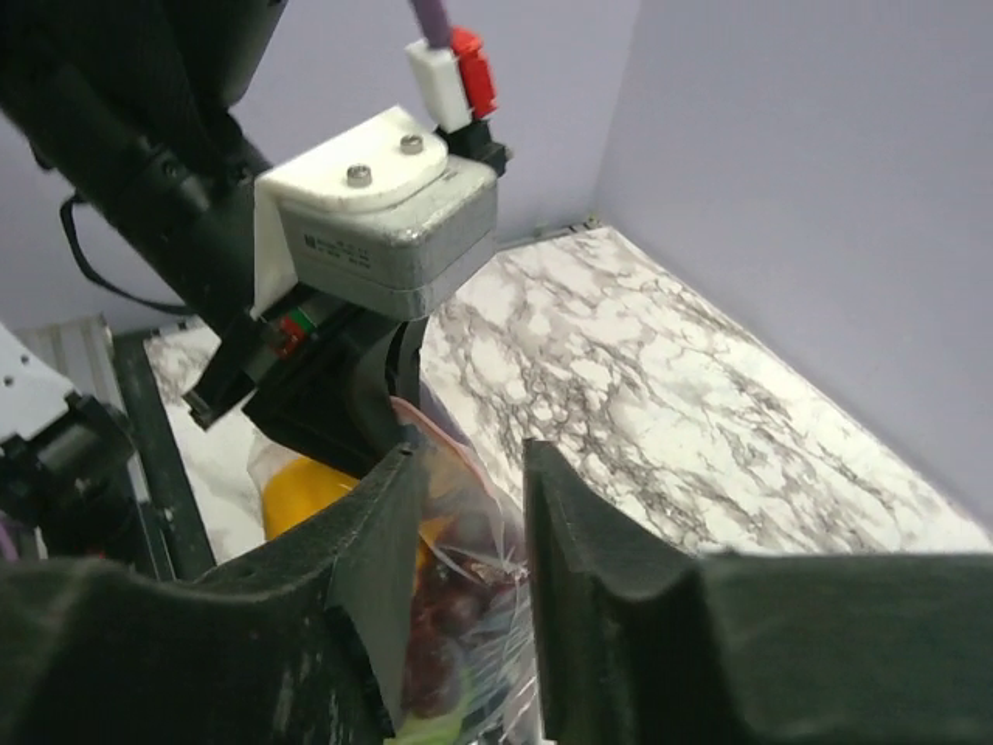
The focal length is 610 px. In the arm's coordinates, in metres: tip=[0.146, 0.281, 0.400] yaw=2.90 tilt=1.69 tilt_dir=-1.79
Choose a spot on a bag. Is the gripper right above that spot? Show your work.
Bag: pixel (470, 652)
Going straight down, the gripper lands at: (442, 692)
Gap right in the picture ≈ 0.010 m
Gap up in the picture ≈ 0.014 m
Picture right, in the arm's axes = (cos(yaw), sin(yaw)) = (cos(2.90), sin(2.90)) = (-0.971, 0.239)
Picture up, in the arm's axes = (-sin(yaw), cos(yaw)) = (-0.239, -0.971)
Move = gap right × picture right + gap up × picture up = 0.010 × (-0.971, 0.239) + 0.014 × (-0.239, -0.971) = (-0.013, -0.011) m
Target = tip + move = (0.146, 0.281) + (-0.013, -0.011) = (0.133, 0.270) m
Length of the move = √((-0.013)² + (-0.011)²) = 0.017 m
Lined up (within 0.02 m)? 0.017 < 0.02, so yes
